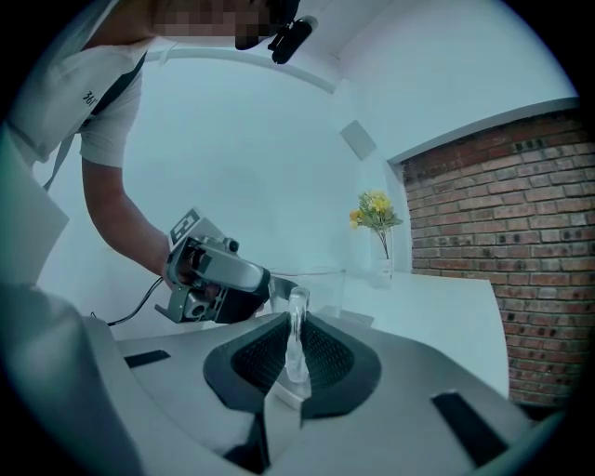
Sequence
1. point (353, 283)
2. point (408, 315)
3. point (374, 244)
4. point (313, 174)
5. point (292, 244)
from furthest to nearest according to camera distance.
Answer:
1. point (313, 174)
2. point (292, 244)
3. point (353, 283)
4. point (374, 244)
5. point (408, 315)

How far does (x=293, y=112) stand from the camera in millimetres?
626

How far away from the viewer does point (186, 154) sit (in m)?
0.406

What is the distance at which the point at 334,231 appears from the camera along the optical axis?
0.674 m

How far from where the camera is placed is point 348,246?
2.320 ft

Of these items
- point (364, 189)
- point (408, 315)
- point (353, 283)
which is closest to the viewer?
point (408, 315)

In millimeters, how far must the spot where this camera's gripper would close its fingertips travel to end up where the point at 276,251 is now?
444

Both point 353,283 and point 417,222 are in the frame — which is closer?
point 353,283

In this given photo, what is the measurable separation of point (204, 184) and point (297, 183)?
14.94 inches

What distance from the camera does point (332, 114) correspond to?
762 mm

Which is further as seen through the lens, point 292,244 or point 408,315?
point 292,244

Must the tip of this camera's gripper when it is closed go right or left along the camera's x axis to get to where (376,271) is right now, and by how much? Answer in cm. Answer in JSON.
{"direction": "right", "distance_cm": 26.0}

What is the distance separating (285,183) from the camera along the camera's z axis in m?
0.580

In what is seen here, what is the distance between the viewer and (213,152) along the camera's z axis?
0.452m

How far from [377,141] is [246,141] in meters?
0.748

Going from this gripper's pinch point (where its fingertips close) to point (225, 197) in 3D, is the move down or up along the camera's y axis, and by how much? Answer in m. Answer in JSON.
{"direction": "up", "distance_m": 0.205}

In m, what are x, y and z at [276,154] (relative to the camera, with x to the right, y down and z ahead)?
(-0.092, -0.376, 0.568)

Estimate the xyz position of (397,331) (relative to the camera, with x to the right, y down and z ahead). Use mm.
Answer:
(166, 154, 178)

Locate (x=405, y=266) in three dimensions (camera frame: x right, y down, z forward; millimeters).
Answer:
(633, 161, 693)

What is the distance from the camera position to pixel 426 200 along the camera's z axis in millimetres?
622

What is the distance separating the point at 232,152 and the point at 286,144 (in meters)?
0.256

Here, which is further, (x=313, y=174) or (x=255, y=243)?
(x=313, y=174)

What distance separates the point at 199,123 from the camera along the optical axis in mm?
422

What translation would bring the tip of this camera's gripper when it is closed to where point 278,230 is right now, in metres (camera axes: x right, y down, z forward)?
(-0.068, -0.088, 0.447)

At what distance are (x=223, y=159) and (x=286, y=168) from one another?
0.268 meters

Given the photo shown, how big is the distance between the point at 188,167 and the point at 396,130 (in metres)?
1.079

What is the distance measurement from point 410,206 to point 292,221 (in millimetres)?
740
